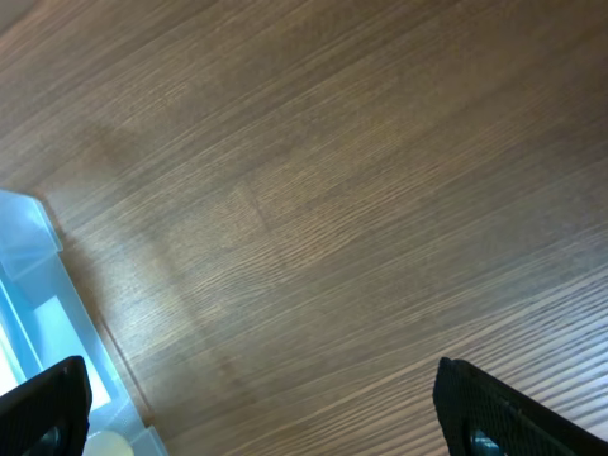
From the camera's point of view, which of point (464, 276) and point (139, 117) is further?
point (139, 117)

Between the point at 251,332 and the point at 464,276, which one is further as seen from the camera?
the point at 251,332

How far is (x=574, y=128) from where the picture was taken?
35.2cm

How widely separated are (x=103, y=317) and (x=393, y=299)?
0.287 m

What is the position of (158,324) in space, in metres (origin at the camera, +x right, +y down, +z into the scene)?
(-0.144, 0.096, 0.397)

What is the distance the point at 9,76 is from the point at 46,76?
0.153 feet

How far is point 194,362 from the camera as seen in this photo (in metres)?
0.393

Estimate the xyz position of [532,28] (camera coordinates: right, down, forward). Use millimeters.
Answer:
(190, -167, 356)

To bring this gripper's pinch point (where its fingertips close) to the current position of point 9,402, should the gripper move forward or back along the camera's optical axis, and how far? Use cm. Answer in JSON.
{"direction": "back", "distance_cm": 3.0}

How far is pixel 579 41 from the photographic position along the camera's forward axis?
1.152 feet

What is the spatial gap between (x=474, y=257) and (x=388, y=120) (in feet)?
0.458

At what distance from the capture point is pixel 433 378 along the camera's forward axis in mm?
366

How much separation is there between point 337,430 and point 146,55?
40.4 centimetres

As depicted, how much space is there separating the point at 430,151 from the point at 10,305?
0.370 meters

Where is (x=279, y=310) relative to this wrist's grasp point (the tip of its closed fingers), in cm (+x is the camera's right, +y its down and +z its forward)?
(-1.6, 4.3, 28.8)

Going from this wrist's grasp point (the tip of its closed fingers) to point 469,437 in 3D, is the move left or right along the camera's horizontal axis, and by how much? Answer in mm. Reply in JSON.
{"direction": "right", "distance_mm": 42}

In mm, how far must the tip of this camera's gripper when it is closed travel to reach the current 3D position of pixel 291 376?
304

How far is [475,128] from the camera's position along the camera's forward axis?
36.1cm

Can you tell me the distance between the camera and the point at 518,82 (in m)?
0.357

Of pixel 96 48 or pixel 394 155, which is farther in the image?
pixel 96 48

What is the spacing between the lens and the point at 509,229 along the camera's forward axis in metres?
0.358

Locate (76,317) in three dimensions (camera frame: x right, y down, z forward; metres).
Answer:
(-0.233, 0.092, 0.404)

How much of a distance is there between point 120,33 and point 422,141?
1.034 ft

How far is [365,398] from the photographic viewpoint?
1.223 feet

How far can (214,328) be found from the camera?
1.280 feet
